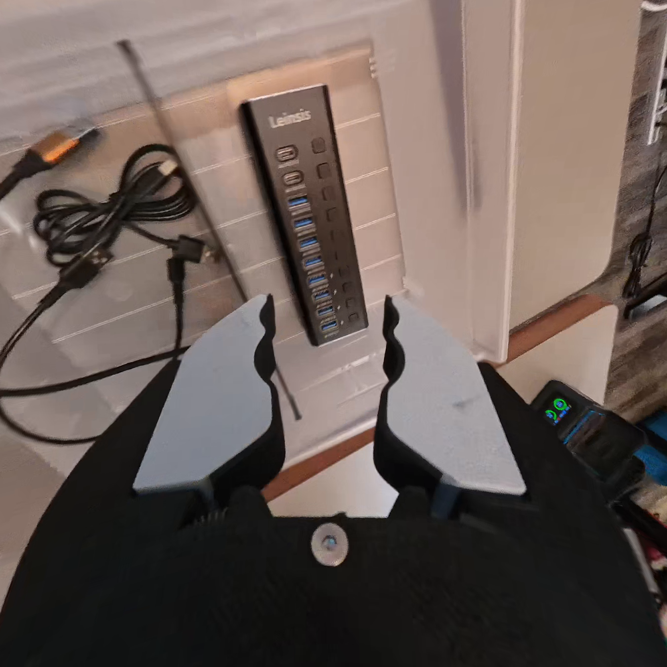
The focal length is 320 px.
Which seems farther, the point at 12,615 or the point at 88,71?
the point at 88,71

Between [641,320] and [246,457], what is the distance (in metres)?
2.422

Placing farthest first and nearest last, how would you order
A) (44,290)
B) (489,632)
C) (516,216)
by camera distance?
(516,216), (44,290), (489,632)

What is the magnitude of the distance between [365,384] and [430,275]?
12.3 cm

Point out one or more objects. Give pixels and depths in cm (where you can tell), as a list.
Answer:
- clear plastic bin [486, 142]
- thin divider [213, 229]: 21.1 cm
- black hub [306, 213]: 20.4 cm

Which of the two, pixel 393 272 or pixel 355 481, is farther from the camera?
pixel 355 481

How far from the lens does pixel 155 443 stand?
70mm

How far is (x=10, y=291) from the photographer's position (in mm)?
192

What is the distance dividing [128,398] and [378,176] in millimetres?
254

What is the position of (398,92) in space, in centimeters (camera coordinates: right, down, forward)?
(4.3, -16.3, 21.0)

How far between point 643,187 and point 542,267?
152.5 cm

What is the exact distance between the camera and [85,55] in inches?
4.16

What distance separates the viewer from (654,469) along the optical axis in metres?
2.355

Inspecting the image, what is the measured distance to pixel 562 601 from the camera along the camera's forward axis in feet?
0.154

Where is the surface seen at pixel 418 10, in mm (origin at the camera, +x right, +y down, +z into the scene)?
(53, -202, 192)

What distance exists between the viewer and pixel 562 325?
1.240 ft

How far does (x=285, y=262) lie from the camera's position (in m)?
0.239

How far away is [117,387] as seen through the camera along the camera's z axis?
243mm
